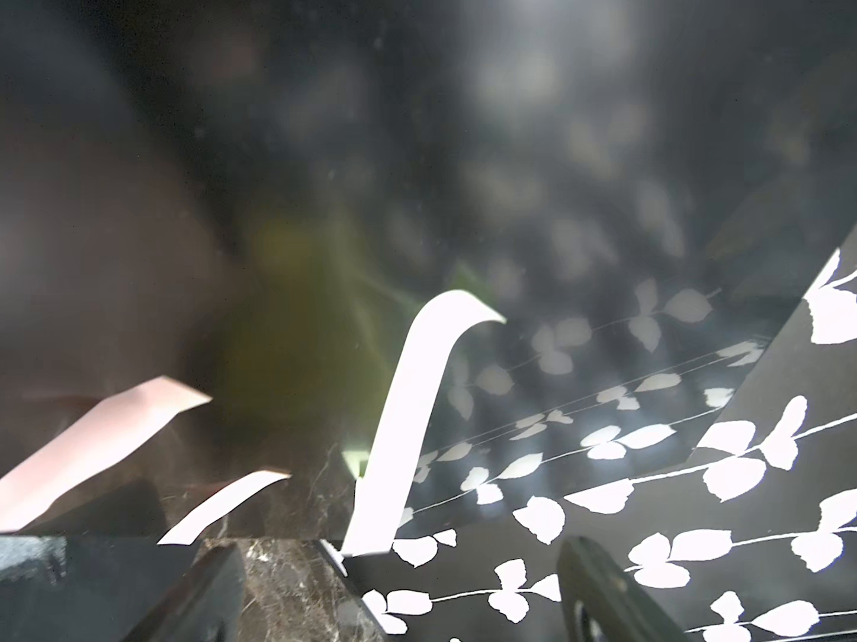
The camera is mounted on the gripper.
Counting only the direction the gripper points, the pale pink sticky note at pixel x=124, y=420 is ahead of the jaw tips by 40 mm.
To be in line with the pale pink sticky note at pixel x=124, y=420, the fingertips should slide 86 mm to the left.
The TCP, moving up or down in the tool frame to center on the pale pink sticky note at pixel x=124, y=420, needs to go 8 mm up.
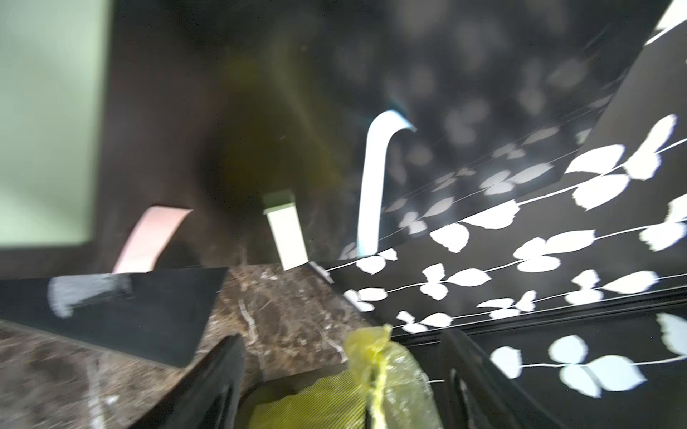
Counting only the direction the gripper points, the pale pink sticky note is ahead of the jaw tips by 68 mm.
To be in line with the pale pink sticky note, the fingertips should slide 114 mm to the left.
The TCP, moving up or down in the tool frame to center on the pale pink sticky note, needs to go 10 mm up.
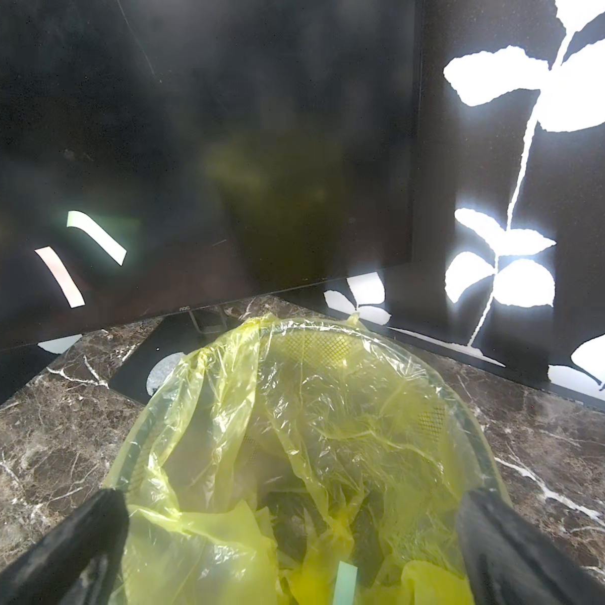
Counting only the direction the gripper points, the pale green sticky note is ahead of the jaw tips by 132 mm.
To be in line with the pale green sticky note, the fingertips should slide 59 mm to the right.
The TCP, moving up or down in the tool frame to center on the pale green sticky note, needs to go 291 mm down.
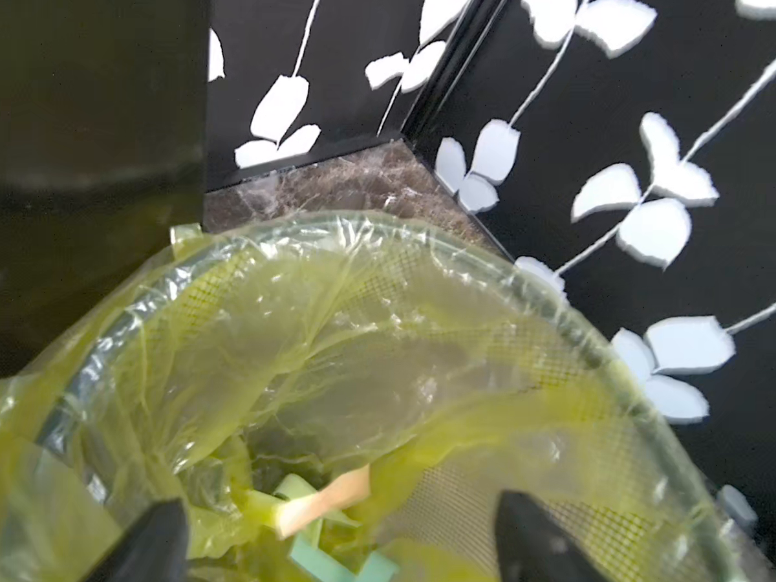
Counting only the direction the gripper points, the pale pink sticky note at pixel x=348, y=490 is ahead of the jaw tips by 157 mm.
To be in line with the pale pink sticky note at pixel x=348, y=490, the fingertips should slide 13 mm to the right.
